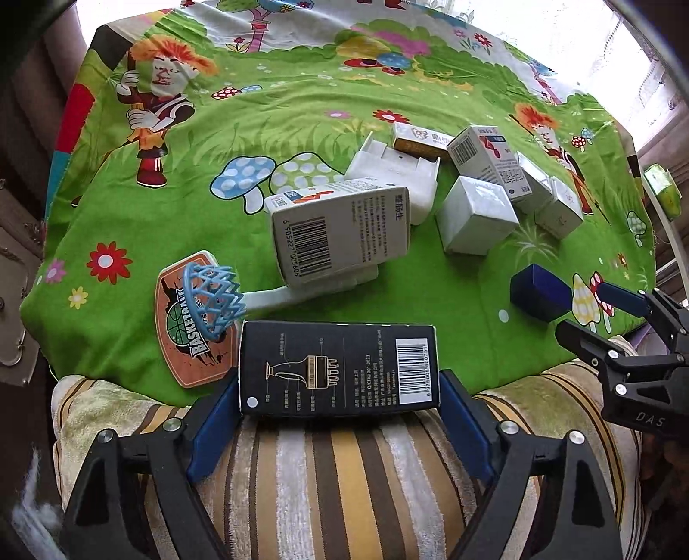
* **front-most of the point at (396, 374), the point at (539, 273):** point at (396, 374)
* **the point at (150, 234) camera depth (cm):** 14
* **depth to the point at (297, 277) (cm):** 12
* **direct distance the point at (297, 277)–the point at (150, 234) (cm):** 11
